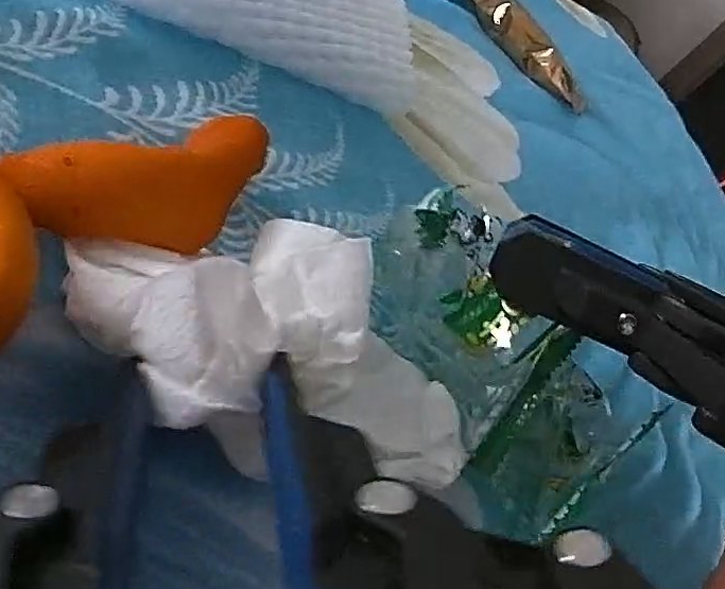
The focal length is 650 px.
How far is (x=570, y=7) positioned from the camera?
0.498 meters

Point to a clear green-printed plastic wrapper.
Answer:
(507, 373)

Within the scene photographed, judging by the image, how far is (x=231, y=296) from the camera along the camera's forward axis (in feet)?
0.371

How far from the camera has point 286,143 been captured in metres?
0.175

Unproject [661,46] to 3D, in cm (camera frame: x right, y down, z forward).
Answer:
(73.6, -54.0, 135.2)

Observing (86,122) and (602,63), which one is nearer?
(86,122)

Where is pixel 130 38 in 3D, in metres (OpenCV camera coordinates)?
(-0.059, -0.067, 0.154)

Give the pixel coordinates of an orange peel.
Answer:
(9, 256)

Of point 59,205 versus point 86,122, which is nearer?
point 59,205

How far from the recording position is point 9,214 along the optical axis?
0.093 m

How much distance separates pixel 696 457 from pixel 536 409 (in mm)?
134

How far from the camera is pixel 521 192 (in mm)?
254

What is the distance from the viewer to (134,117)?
14.5 centimetres

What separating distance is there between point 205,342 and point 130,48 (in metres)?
0.092

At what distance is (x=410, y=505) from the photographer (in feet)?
0.270

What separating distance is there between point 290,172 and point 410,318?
50mm

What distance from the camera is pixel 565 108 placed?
341 mm

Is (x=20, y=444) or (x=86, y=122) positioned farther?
(x=86, y=122)

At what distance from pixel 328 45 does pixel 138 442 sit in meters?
0.145

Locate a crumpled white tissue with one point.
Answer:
[253,319]
